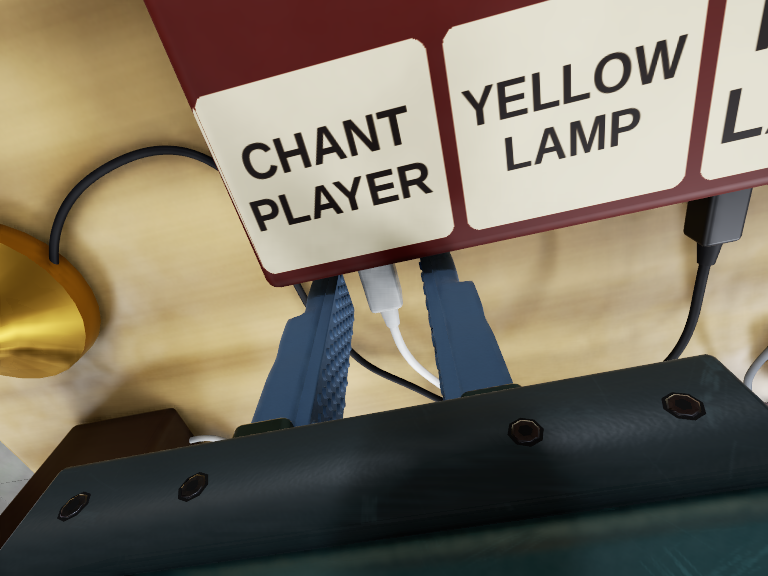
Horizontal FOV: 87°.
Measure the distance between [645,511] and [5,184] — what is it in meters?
0.245

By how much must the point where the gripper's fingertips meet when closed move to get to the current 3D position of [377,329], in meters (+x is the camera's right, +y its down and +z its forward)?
(-0.004, 0.025, 0.064)

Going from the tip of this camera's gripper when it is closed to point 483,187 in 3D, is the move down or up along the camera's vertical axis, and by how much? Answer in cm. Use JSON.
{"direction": "up", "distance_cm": 2.4}

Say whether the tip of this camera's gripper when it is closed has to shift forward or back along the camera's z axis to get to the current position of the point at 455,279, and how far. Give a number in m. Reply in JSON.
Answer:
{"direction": "back", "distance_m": 0.030}

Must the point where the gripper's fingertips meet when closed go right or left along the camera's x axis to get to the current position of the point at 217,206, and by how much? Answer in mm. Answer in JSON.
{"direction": "left", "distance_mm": 75}

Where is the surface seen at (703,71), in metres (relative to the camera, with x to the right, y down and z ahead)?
(0.073, -0.050, 0.093)

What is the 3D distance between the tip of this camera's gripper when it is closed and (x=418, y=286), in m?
0.053

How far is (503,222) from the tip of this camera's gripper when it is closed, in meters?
0.054

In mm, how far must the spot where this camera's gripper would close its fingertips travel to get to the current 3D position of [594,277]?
114

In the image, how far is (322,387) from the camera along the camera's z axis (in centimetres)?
10.0

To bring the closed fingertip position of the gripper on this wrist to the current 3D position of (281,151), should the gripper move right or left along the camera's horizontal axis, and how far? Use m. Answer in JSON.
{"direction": "left", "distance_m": 0.026}

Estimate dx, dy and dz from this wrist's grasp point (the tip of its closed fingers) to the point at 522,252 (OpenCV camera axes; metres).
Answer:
(0.065, -0.014, 0.041)

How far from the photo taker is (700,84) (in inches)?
3.73

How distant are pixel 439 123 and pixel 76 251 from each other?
18.7 centimetres

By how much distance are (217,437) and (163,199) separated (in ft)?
0.495

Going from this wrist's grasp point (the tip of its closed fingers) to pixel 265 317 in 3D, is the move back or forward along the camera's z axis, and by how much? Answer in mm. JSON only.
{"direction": "forward", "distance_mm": 60}

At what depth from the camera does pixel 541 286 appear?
20.3 cm

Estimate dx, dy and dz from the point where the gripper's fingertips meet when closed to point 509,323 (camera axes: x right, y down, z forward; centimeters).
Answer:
(6.6, 2.1, 6.2)

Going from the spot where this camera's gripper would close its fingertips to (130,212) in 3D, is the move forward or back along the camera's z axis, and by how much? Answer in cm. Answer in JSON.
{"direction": "forward", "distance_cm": 3.1}

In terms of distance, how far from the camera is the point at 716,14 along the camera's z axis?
0.088 metres
